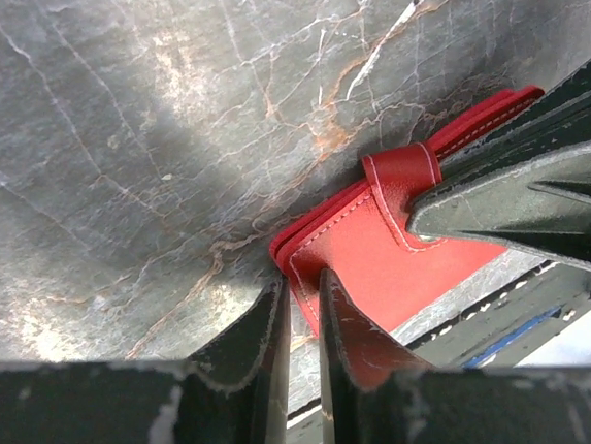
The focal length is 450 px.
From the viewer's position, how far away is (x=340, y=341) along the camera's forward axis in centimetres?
8.8

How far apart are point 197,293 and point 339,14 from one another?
87 millimetres

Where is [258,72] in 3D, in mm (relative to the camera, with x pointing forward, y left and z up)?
(107, 9, 36)

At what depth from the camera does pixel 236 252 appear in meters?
0.134

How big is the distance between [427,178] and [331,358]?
70 millimetres

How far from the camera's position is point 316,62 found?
11.4 centimetres

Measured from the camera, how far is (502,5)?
0.138m

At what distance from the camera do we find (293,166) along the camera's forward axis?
0.129 metres

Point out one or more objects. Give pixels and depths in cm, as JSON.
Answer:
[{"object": "red card holder", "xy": [370, 265], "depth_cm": 15.1}, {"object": "strap", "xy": [395, 165], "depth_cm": 13.4}]

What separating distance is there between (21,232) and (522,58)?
165mm

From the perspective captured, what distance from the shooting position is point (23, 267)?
4.03 inches

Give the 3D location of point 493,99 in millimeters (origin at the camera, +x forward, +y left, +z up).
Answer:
(146, -66, 41)

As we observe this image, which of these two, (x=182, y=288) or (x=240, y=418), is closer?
(x=240, y=418)

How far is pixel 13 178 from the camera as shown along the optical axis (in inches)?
3.60

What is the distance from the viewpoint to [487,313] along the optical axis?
0.271 meters

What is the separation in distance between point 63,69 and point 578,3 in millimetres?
171

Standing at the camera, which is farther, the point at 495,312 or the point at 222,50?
the point at 495,312

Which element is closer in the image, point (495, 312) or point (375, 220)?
point (375, 220)
